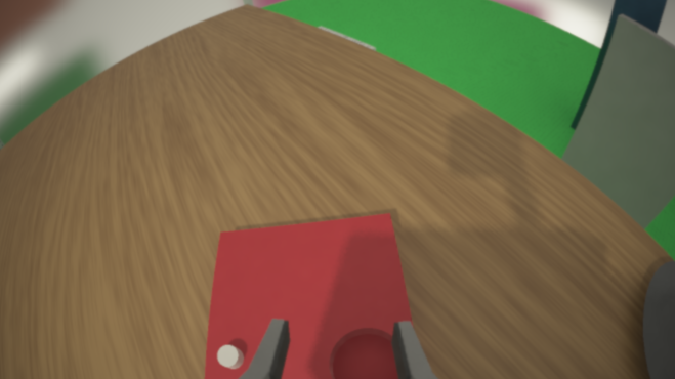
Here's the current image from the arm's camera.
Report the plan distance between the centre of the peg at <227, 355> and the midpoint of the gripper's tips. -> 7 centimeters
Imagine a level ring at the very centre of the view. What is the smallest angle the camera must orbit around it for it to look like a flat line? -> 49°
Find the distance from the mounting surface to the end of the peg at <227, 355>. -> 1 centimeter
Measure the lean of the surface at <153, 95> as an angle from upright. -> 90°
